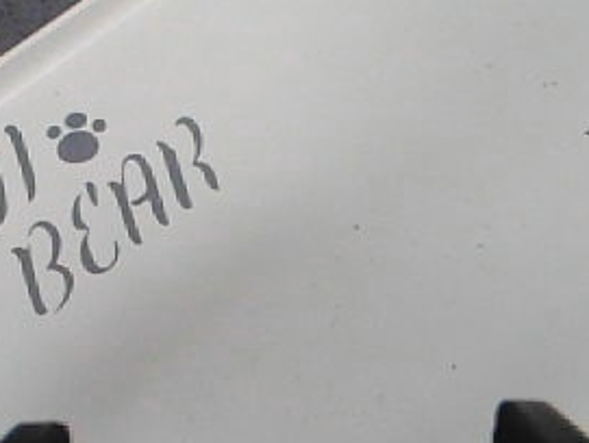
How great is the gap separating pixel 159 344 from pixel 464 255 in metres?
0.11

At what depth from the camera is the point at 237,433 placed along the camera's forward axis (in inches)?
13.84

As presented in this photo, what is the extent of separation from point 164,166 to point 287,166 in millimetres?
44

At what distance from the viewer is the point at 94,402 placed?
35.8 centimetres

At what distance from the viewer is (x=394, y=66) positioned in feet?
1.26

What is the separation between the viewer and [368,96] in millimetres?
383

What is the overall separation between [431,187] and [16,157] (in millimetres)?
148

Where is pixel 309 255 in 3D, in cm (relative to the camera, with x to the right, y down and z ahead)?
(0.5, 1.2, 36.8)

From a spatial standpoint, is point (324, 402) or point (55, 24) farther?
point (55, 24)

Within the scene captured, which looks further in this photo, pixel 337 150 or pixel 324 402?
pixel 337 150

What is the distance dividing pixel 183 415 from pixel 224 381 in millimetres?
18

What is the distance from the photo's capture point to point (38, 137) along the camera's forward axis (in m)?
0.39

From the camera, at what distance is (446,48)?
15.20 inches

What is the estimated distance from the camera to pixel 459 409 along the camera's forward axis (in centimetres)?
34.9

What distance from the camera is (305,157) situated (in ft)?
1.24

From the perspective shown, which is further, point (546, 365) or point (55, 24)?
point (55, 24)

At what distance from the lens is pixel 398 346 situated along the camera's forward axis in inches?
14.04

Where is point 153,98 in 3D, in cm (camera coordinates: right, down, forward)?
(-5.1, -4.4, 38.7)

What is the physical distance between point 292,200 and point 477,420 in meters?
0.10

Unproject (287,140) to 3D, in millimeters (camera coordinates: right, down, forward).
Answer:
(-2, -29, 380)

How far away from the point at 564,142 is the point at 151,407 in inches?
6.58
